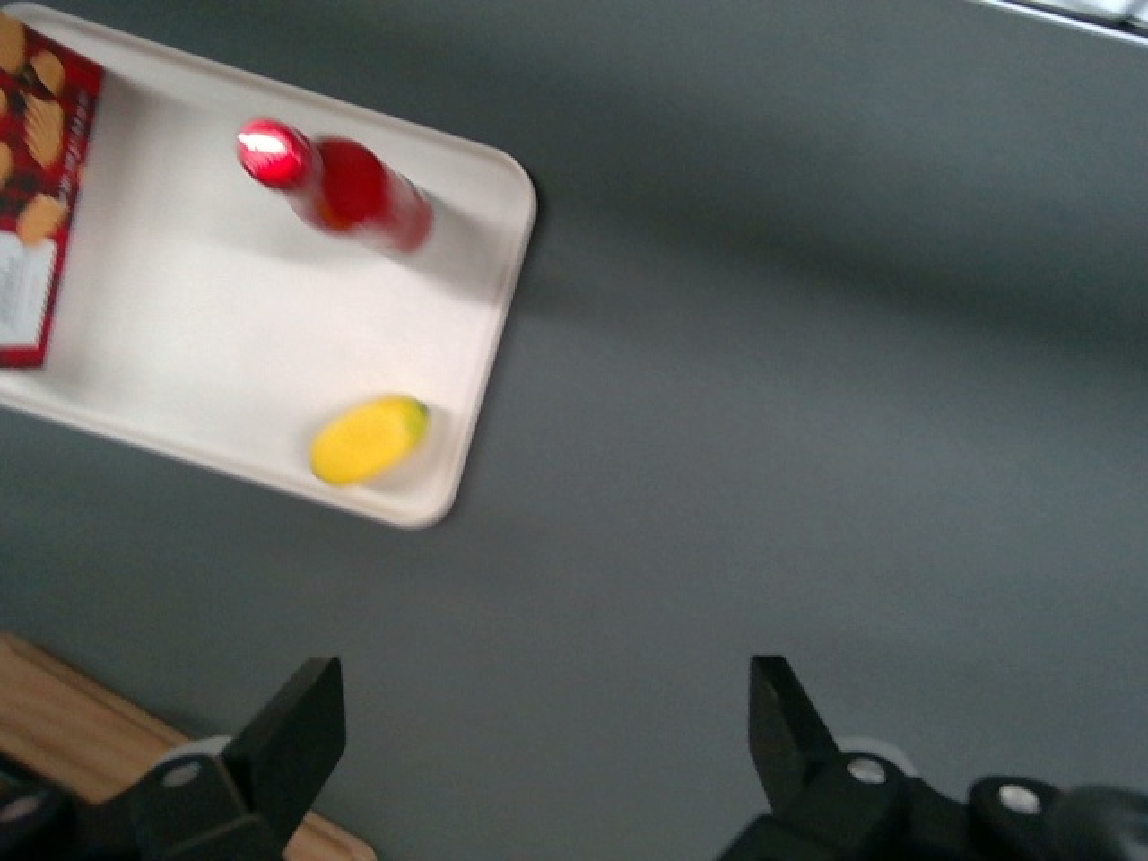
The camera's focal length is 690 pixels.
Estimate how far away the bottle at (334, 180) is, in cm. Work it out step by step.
True span ~ 4.4 cm
Edge pixels: (313, 225), (353, 143)
Apparent span = sqrt((353 - 313)**2 + (225 - 143)**2) = 91 px
Depth = focal length * true span / apparent span = 690 * 4.4 / 91 = 33.4 cm
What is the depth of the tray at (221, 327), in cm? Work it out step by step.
True span ~ 27.2 cm
Edge pixels: (167, 454), (282, 84)
Apparent span = sqrt((282 - 167)**2 + (454 - 84)**2) = 387 px
Depth = focal length * true span / apparent span = 690 * 27.2 / 387 = 48.5 cm
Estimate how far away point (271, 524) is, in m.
0.503
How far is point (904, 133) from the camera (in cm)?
46.0
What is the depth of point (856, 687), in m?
0.513
